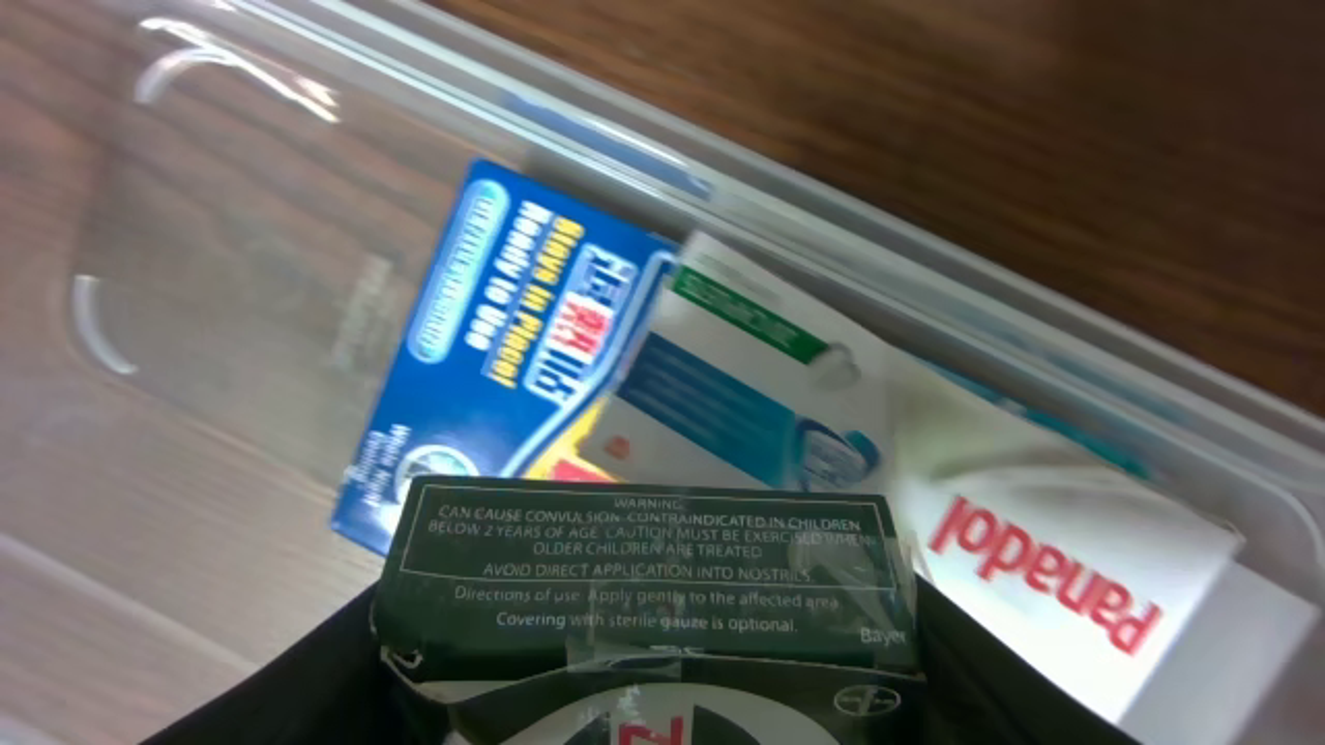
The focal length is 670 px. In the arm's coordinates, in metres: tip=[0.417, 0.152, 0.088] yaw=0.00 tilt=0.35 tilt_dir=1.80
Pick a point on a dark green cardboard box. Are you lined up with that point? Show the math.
Dark green cardboard box: at (653, 559)
Where the gripper would land: (655, 616)
Gap right in the picture ≈ 0.001 m
Gap up in the picture ≈ 0.014 m
Picture right, in the arm's axes = (cos(yaw), sin(yaw)) = (cos(0.00), sin(0.00)) = (1.000, 0.000)
Picture up, in the arm's axes = (-sin(yaw), cos(yaw)) = (0.000, 1.000)
Move = gap right × picture right + gap up × picture up = 0.001 × (1.000, 0.000) + 0.014 × (0.000, 1.000) = (0.001, 0.014) m
New position = tip + move = (0.417, 0.152) + (0.001, 0.014) = (0.418, 0.166) m
Distance to move = √(0.001² + 0.014²) = 0.014 m
Lined up (within 0.02 m)? 0.014 < 0.02, so yes
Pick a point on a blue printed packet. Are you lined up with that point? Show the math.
Blue printed packet: at (487, 340)
Where the gripper would land: (655, 616)
Gap right in the picture ≈ -0.043 m
Gap up in the picture ≈ 0.035 m
Picture right, in the arm's axes = (cos(yaw), sin(yaw)) = (cos(0.00), sin(0.00)) = (1.000, 0.000)
Picture up, in the arm's axes = (-sin(yaw), cos(yaw)) = (0.000, 1.000)
Move = gap right × picture right + gap up × picture up = -0.043 × (1.000, 0.000) + 0.035 × (0.000, 1.000) = (-0.043, 0.035) m
New position = tip + move = (0.417, 0.152) + (-0.043, 0.035) = (0.374, 0.187) m
Distance to move = √((-0.043)² + 0.035²) = 0.055 m
Lined up (within 0.02 m)? 0.055 ≥ 0.02, so no
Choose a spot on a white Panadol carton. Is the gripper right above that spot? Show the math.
White Panadol carton: at (1056, 570)
Where the gripper would land: (655, 616)
Gap right in the picture ≈ 0.071 m
Gap up in the picture ≈ -0.004 m
Picture right, in the arm's axes = (cos(yaw), sin(yaw)) = (cos(0.00), sin(0.00)) = (1.000, 0.000)
Picture up, in the arm's axes = (-sin(yaw), cos(yaw)) = (0.000, 1.000)
Move = gap right × picture right + gap up × picture up = 0.071 × (1.000, 0.000) + (-0.004) × (0.000, 1.000) = (0.071, -0.004) m
New position = tip + move = (0.417, 0.152) + (0.071, -0.004) = (0.488, 0.148) m
Distance to move = √(0.071² + (-0.004)²) = 0.071 m
Lined up (within 0.02 m)? 0.071 ≥ 0.02, so no
